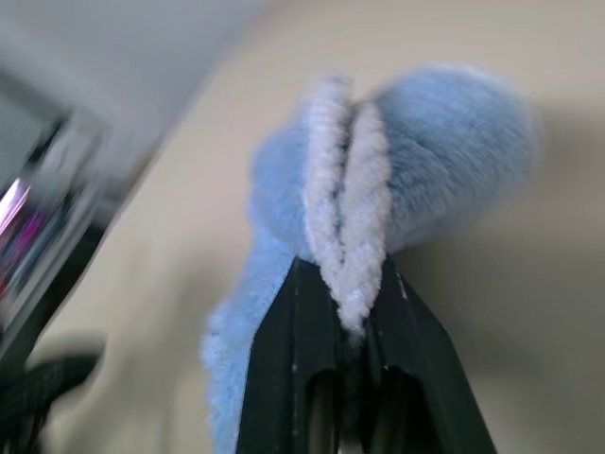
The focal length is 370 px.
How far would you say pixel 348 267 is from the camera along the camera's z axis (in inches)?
2.62

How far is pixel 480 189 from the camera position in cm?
8.8

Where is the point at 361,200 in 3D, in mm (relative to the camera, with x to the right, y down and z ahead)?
(12, -5, 69)

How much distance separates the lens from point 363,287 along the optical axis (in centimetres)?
6.5

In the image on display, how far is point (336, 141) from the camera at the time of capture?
0.258ft

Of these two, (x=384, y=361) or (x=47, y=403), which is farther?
(x=47, y=403)

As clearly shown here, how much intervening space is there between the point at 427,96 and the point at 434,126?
1.1 cm

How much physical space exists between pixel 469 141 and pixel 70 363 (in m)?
0.222

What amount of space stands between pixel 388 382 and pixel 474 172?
5.4cm

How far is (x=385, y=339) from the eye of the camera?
0.196ft

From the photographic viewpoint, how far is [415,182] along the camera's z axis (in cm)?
8.4

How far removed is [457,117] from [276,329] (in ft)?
0.221

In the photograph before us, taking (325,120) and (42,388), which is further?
(42,388)

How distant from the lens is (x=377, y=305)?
64 mm

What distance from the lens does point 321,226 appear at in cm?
7.1

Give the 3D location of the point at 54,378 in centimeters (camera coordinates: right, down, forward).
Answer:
(-13.1, 8.2, 19.9)

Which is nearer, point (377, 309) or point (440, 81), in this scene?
point (377, 309)

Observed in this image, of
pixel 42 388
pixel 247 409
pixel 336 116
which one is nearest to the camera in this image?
pixel 247 409

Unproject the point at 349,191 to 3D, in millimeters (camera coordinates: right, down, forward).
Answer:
(10, -7, 71)

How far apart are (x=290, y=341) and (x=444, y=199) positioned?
0.049 m

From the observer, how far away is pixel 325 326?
0.202 feet

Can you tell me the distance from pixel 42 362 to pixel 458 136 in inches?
9.24

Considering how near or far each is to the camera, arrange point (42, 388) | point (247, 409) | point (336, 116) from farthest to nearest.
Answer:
point (42, 388) > point (336, 116) > point (247, 409)
